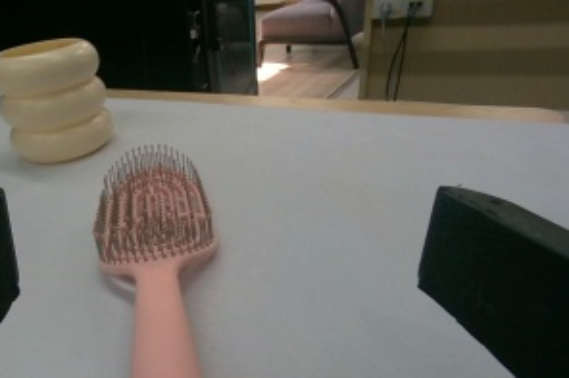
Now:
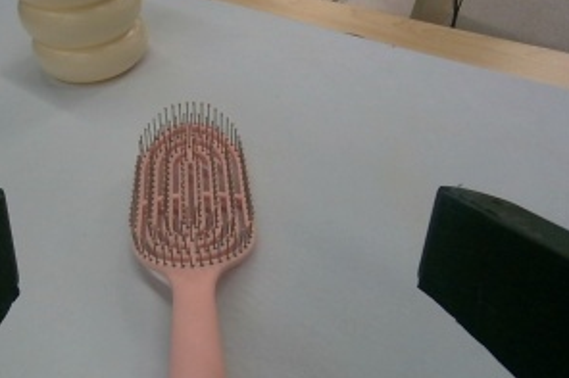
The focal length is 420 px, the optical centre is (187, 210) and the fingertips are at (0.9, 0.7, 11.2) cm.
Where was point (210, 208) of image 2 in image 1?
[172, 223]
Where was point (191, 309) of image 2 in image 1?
[154, 293]
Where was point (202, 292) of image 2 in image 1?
[166, 277]
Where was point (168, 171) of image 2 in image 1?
[131, 203]
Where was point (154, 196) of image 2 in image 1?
[119, 222]
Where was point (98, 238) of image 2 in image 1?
[65, 265]
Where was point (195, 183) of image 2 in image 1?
[157, 208]
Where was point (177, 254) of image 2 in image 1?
[141, 255]
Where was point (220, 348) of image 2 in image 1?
[187, 327]
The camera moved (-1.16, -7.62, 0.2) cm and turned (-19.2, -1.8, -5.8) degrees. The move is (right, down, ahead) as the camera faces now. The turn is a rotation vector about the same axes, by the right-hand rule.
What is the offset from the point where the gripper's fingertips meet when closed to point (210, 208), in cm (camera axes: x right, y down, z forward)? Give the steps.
Same point in image 1: (172, 223)
Lens distortion: small
Corrected for the turn = (172, 223) rotated by (19.2, 1.8, 5.8) degrees = (191, 77)
Parallax in y = 77 − 208 = -131 px
Pixels from centre = 77 − 210 = -133 px
Depth = (focal length × move down − pixels from centre × move ahead) ÷ parallax = (420 × (-7.62) − (-133) × 0.2) ÷ (-131) = (-3200.4 − (-26.6)) ÷ (-131) = -3173.8 ÷ (-131) = 24.2 cm
Right of the camera = (x − centre x) × depth ÷ focal length = (210 − 187) × 24.2 ÷ 420 = 1.3 cm
Down from the camera = (y − centre y) × depth ÷ focal length = (208 − 210) × 24.2 ÷ 420 = -0.1 cm
Offset = (right, down, depth) − fingertips = (1.3, -0.1, 24.2) − (0.9, 0.7, 11.2) = (0.4, -0.8, 13.0) cm
Between the fingers? no
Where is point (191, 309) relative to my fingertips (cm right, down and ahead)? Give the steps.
Same point in image 1: (154, 293)
Lens distortion: small
Corrected for the turn = (154, 293) rotated by (19.2, 1.8, 5.8) degrees = (167, 148)
Parallax in y = 148 − 309 = -161 px
Pixels from centre = 148 − 210 = -62 px
Depth = (focal length × move down − pixels from centre × move ahead) ÷ parallax = (420 × (-7.62) − (-62) × 0.2) ÷ (-161) = (-3200.4 − (-12.4)) ÷ (-161) = -3188 ÷ (-161) = 19.8 cm
Right of the camera = (x − centre x) × depth ÷ focal length = (191 − 187) × 19.8 ÷ 420 = 0.2 cm
Down from the camera = (y − centre y) × depth ÷ focal length = (309 − 210) × 19.8 ÷ 420 = 4.7 cm
Offset = (right, down, depth) − fingertips = (0.2, 4.7, 19.8) − (0.9, 0.7, 11.2) = (-0.7, 4.0, 8.6) cm
Between the fingers? no
